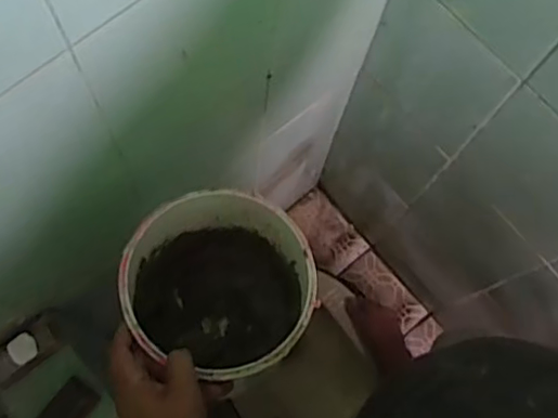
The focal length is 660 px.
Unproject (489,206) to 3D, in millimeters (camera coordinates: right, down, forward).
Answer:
(321, -4, 1020)

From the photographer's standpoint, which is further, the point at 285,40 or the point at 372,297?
the point at 372,297

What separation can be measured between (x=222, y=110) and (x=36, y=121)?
281 mm

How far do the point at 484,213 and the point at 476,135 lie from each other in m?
0.185

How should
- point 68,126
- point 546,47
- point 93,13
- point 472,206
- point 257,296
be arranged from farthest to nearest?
point 472,206 → point 257,296 → point 546,47 → point 68,126 → point 93,13

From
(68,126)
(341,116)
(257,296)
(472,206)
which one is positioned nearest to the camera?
(68,126)

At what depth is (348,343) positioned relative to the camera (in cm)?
159.1

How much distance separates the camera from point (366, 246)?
5.390 ft

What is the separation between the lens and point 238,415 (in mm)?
1567

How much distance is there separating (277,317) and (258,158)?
35.5 centimetres

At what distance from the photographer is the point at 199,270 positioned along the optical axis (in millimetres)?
800

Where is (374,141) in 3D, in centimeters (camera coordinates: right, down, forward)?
(17.0, -12.1, 118.2)

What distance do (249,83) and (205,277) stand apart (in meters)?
0.240

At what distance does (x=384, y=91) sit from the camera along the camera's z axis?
1.020 meters

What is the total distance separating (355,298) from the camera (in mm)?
1606

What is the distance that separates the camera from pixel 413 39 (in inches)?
34.32

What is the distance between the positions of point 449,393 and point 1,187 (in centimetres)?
43.6

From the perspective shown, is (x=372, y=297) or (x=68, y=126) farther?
(x=372, y=297)

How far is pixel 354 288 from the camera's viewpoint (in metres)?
1.646

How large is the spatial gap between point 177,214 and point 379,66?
44.7cm

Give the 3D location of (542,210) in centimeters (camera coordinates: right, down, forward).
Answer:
(36.1, 0.2, 92.0)

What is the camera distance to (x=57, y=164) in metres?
0.662

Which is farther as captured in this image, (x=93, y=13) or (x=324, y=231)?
(x=324, y=231)
